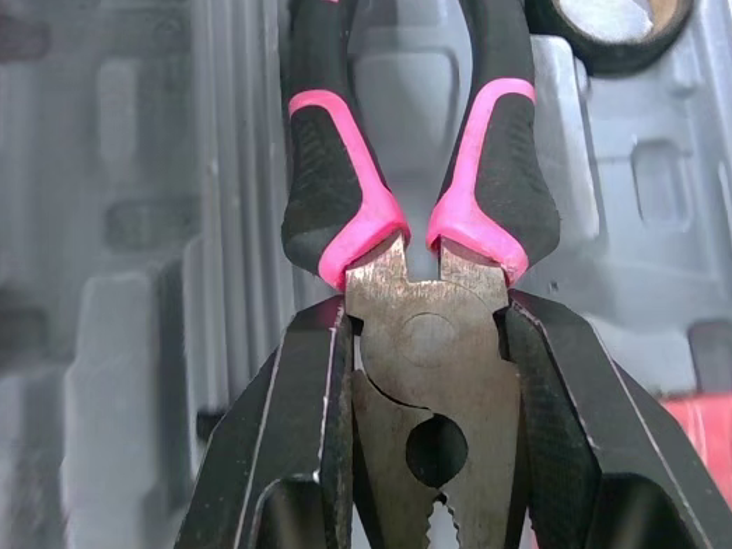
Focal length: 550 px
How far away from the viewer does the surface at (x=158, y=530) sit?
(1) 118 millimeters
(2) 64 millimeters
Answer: 1
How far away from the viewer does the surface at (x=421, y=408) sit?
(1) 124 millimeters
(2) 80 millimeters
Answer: 2
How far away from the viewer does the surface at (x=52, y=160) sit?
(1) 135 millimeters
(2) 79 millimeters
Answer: 1
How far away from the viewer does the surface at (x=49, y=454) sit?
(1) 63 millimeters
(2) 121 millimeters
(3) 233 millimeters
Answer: 2
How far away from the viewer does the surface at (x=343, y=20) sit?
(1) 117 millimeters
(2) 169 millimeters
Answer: 1
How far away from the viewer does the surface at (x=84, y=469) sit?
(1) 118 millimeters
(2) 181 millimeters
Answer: 1
